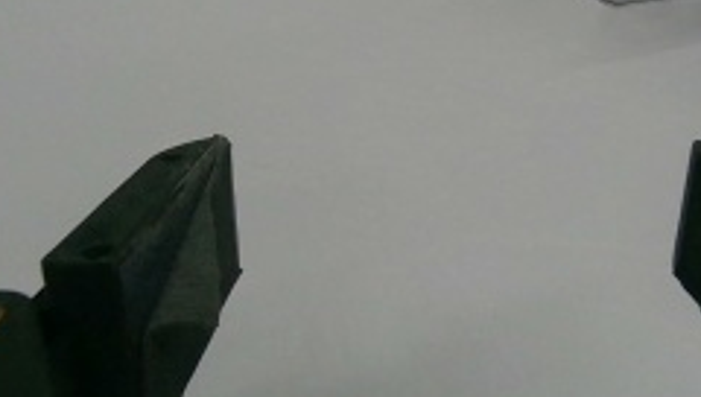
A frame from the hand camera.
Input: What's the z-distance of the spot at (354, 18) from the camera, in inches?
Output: about 12.3 inches
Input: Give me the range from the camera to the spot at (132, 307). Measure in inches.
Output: about 2.7 inches
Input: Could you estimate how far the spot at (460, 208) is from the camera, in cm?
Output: about 23.0 centimeters
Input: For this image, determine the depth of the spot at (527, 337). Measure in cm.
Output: about 19.6 centimeters
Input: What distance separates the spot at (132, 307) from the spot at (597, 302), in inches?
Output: about 6.9 inches
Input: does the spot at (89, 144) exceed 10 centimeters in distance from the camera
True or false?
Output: true
